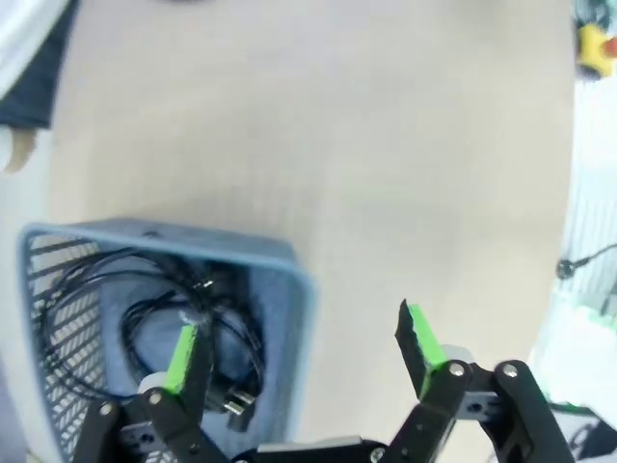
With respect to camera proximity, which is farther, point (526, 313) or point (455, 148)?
point (526, 313)

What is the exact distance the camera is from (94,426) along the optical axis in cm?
7.7

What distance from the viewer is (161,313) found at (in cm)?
33.4

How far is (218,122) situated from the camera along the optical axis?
1.013 feet

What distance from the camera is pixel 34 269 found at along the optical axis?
21.1 centimetres

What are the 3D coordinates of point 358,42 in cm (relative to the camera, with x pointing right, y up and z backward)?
(4.6, 18.7, -30.0)

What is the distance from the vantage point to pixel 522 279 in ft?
1.151

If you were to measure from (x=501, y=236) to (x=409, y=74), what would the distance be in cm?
19.6

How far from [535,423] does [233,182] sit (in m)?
0.299

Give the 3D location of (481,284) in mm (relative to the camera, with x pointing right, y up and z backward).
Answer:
(186, -51, -349)

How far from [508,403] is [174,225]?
306mm

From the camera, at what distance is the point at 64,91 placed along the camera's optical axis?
291 mm

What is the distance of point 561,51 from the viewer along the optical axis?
1.002 ft

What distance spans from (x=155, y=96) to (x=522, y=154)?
0.386 meters

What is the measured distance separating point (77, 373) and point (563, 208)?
565 millimetres

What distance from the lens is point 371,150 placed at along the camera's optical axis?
0.320m

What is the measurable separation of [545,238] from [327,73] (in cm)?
30.3

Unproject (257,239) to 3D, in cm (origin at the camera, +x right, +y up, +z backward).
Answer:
(-4.6, -0.2, -30.6)

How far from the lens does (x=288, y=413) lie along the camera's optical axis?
0.233 m

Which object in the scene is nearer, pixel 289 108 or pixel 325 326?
pixel 289 108
